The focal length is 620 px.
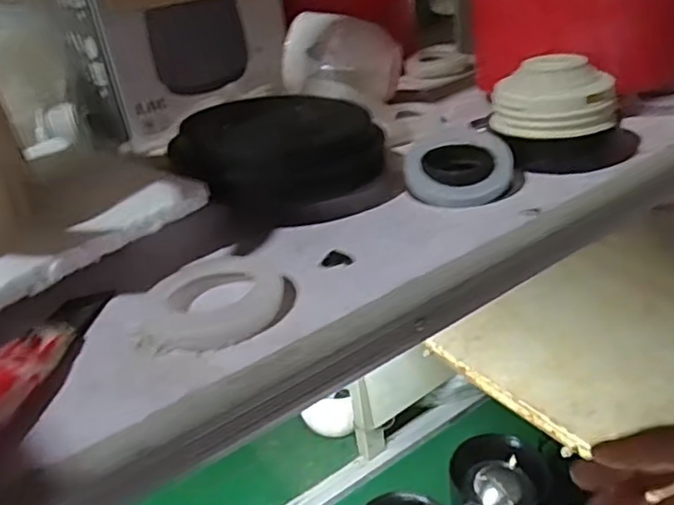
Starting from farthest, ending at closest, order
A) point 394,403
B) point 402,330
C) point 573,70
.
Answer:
point 394,403 > point 573,70 > point 402,330

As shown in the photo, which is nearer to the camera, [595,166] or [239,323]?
[239,323]

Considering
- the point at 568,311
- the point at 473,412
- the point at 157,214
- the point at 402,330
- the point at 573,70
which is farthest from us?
the point at 473,412

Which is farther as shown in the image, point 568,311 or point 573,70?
point 568,311

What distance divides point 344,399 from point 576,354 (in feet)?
1.55

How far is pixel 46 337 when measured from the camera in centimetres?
24.3

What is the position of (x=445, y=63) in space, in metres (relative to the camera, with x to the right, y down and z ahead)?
(0.103, -0.179, 0.577)

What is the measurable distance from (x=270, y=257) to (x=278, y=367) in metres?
0.08

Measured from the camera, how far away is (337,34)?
455 millimetres

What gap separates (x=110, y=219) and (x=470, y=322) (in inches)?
26.52

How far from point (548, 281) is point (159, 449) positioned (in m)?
0.86

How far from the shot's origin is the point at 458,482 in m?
0.81

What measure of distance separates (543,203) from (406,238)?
76 millimetres

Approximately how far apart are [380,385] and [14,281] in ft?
2.72

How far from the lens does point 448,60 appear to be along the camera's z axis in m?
0.58

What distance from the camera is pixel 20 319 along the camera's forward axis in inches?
10.43

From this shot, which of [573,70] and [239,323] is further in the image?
[573,70]

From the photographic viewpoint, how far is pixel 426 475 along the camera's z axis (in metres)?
1.15

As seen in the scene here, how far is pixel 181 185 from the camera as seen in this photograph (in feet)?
1.01

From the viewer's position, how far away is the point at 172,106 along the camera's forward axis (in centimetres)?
48.4

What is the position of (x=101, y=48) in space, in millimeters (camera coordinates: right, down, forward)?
(-175, -152, 461)

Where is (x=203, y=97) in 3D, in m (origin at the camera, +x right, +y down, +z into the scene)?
(-0.107, -0.124, 0.493)

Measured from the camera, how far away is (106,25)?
0.44 metres
